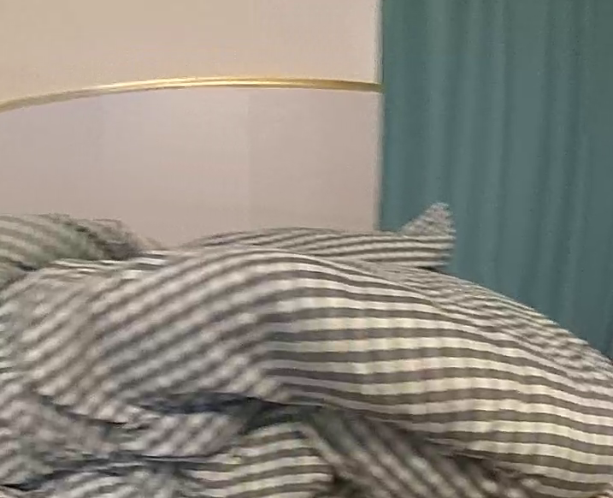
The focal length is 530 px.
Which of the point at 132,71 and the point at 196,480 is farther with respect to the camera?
the point at 132,71

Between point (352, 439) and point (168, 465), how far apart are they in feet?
0.67

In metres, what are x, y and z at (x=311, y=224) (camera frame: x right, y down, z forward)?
(0.013, -0.066, 1.428)

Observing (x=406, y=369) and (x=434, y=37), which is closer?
(x=406, y=369)

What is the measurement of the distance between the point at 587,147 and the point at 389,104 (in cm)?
78.4

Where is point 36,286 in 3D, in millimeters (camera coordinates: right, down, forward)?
(-292, 26, 523)

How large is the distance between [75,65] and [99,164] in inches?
10.78

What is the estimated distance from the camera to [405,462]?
449mm

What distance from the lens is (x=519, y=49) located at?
1.53m

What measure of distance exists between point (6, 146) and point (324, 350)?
44.87 inches

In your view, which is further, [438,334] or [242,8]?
[242,8]

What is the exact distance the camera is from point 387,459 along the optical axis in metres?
0.46

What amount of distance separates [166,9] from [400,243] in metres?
0.84

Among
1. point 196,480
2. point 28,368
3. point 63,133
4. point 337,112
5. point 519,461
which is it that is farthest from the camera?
point 337,112

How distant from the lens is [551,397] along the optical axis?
0.42 metres

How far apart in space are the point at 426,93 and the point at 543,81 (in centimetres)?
45.2

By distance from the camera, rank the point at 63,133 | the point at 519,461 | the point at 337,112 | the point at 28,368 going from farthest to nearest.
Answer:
the point at 337,112 > the point at 63,133 > the point at 28,368 > the point at 519,461

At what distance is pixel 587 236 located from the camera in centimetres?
177.4

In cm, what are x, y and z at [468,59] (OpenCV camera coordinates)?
(47.3, -60.2, 149.6)

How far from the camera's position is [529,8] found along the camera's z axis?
150.8 centimetres

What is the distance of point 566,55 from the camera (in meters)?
1.58

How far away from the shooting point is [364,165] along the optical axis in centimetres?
143.3

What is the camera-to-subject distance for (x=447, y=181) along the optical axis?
5.139 ft
